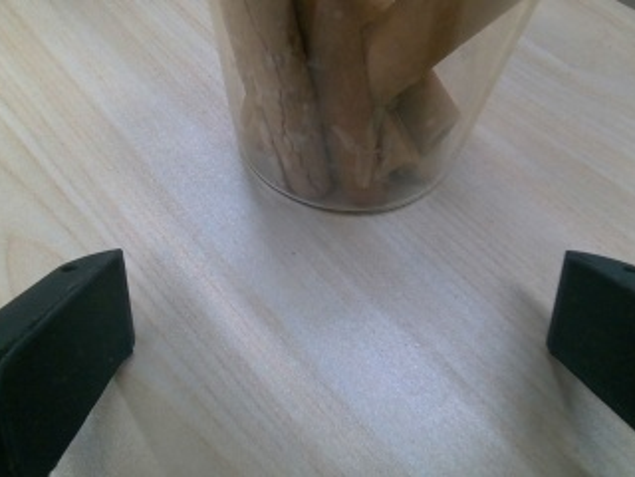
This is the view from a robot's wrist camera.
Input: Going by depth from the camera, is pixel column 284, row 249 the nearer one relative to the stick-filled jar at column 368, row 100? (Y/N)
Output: N
